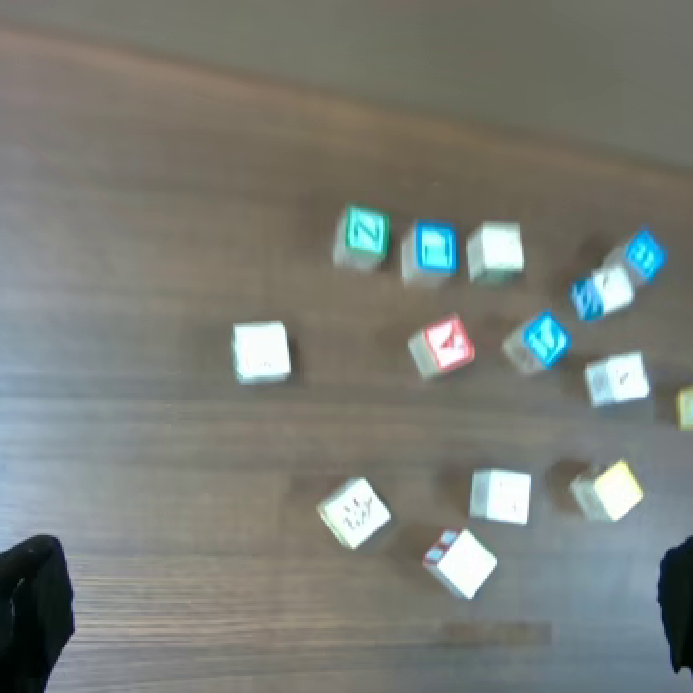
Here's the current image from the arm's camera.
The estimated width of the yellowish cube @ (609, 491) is 4 centimeters.
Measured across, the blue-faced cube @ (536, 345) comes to 5 centimeters.
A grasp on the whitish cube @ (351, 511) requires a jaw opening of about 3 centimeters.
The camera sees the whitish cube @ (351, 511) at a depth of 38 centimeters.
